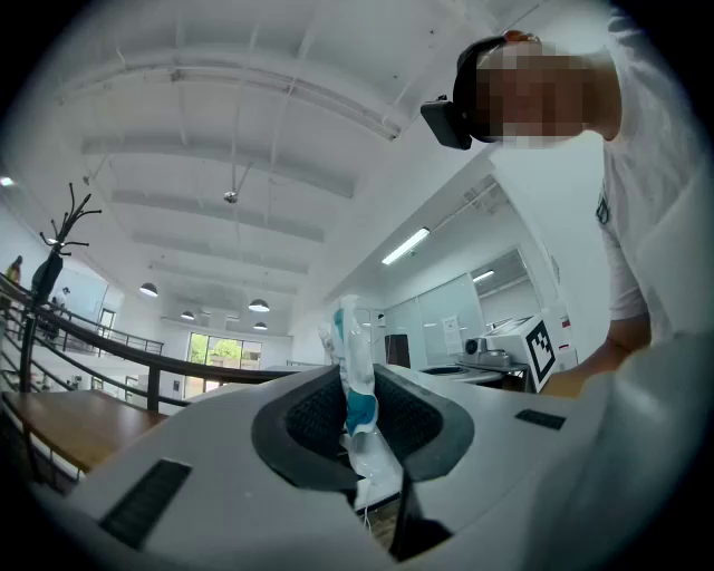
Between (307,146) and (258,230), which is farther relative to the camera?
(258,230)

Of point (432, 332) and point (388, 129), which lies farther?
point (432, 332)

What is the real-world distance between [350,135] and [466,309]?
12.887 ft

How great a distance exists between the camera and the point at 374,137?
87.33 inches

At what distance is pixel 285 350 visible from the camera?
24.244 feet

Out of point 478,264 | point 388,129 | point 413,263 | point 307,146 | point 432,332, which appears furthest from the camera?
point 413,263

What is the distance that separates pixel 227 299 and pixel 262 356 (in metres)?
3.190

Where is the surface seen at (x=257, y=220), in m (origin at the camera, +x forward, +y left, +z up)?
(3.740, 2.534, 1.634)

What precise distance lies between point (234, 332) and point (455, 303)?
8.729 meters

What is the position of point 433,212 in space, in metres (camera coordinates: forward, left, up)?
(1.530, -0.757, 0.726)

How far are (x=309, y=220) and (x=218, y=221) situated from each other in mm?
2468

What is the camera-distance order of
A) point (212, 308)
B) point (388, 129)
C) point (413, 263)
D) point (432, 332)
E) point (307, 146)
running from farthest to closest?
1. point (212, 308)
2. point (413, 263)
3. point (432, 332)
4. point (307, 146)
5. point (388, 129)

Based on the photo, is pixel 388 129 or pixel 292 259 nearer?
pixel 388 129

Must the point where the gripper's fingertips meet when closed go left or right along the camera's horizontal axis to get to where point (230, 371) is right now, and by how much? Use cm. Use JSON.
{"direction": "left", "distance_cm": 77.3}

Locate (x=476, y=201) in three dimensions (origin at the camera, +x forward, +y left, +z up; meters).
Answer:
(2.965, -2.561, 1.801)

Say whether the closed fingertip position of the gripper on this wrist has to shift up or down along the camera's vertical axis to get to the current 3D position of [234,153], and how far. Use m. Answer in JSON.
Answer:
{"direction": "up", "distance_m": 1.818}

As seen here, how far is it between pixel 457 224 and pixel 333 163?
10.358ft

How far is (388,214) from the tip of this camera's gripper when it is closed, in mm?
2052

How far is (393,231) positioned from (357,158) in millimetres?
1860

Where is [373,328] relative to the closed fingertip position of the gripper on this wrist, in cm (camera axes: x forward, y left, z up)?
(526.6, -49.7, -137.1)

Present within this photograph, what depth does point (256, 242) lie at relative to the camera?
4469 mm

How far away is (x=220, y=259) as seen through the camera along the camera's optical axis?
15.528ft

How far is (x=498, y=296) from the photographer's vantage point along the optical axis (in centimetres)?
457.7

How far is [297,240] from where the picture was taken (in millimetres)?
4537

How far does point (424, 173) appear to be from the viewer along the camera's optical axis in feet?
4.738

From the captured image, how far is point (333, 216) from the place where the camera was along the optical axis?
153.42 inches

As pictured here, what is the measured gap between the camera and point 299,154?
242.0 cm
